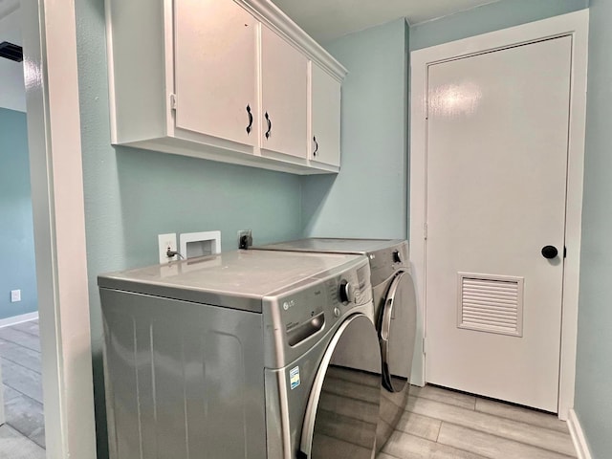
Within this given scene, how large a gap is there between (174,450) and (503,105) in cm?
219

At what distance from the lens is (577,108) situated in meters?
1.74

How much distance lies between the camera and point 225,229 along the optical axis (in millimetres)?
1765

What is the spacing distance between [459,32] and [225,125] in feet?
5.29

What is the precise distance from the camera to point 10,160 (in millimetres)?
3562

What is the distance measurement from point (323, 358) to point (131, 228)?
2.95 ft

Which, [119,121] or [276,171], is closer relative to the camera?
[119,121]

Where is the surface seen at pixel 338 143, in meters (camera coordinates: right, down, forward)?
(0.21, -0.56, 2.24)

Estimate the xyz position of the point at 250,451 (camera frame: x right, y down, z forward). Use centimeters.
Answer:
(-13, 51, 78)

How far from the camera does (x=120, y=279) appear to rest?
0.99 metres

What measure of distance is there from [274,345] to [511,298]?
174cm

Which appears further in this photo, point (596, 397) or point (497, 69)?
point (497, 69)

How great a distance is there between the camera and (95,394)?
46.5 inches

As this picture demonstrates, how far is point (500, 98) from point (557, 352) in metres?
1.43

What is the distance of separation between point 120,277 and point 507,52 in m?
2.19

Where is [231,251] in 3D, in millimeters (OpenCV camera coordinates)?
(-387, 112, 1780)

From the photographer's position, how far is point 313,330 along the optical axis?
878 mm

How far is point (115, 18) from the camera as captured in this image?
1.20m

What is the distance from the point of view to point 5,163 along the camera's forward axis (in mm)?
3518

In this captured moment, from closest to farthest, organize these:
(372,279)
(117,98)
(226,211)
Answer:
(117,98)
(372,279)
(226,211)

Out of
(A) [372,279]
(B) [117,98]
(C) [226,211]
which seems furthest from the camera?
(C) [226,211]

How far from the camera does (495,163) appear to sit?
1.95 meters

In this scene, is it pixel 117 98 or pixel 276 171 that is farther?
pixel 276 171
